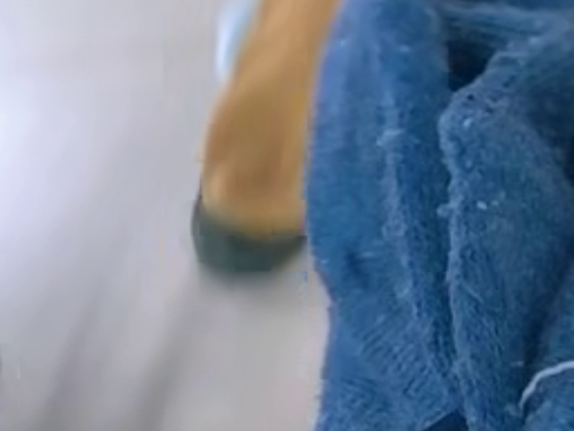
- camera range to the spot at pixel [548, 178]: 8.3 centimeters
- distance camera to the spot at pixel [537, 43]: 9.7 centimeters
- camera depth of the spot at pixel [265, 306]: 34.0 centimeters
- the spot at pixel [227, 198] z-depth: 35.0 centimeters
